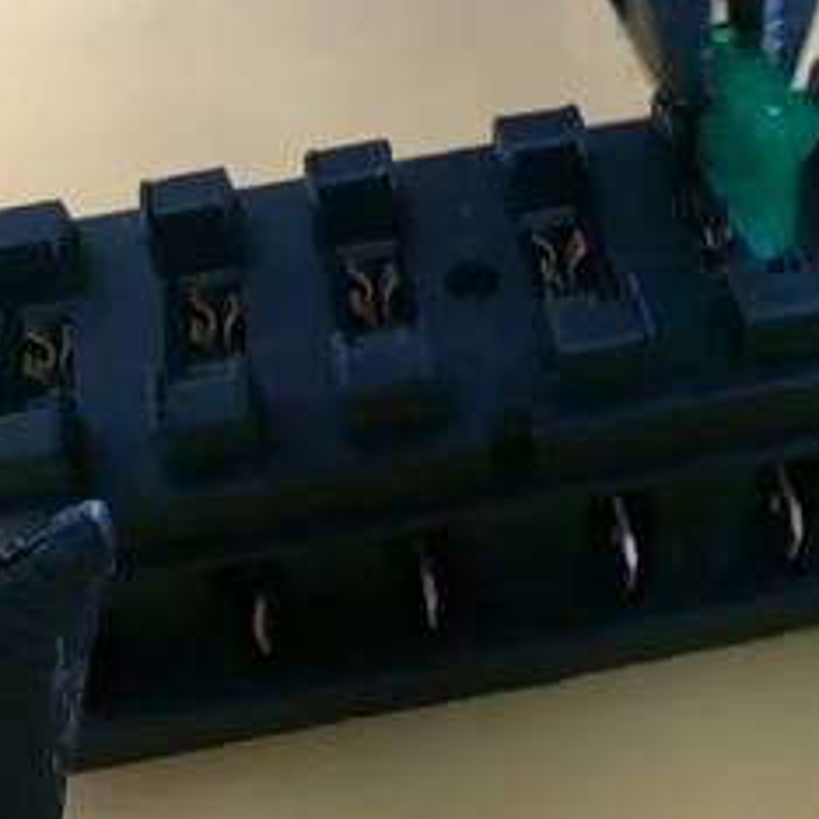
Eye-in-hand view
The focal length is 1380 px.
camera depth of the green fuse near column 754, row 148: 0.107 m
